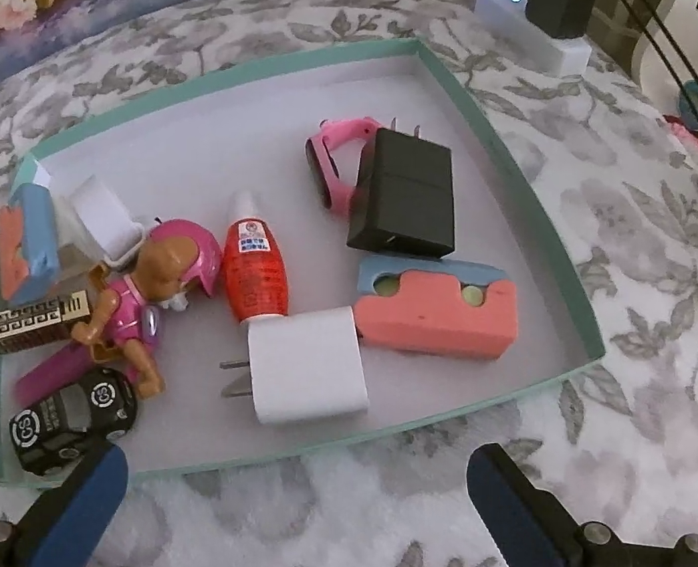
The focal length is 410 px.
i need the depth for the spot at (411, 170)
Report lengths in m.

0.172 m

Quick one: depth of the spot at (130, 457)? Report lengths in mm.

156 mm

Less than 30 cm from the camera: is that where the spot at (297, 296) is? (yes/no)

yes

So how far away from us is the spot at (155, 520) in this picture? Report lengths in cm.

14.4 cm

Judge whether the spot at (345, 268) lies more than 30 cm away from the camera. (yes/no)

no

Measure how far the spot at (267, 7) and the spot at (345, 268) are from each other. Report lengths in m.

0.315 m

